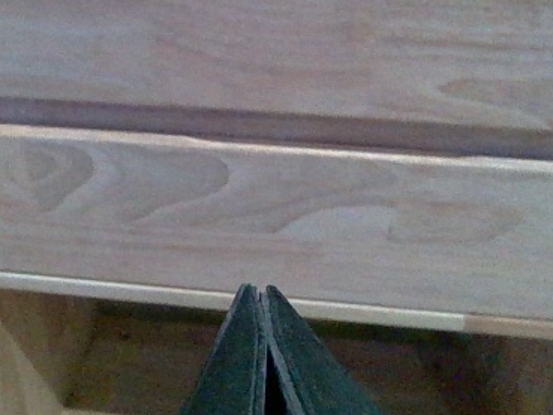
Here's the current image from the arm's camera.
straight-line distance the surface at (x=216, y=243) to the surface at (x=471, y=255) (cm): 19.0
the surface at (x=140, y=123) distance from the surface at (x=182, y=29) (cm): 8.1
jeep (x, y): no jeep visible
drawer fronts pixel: (x=325, y=220)
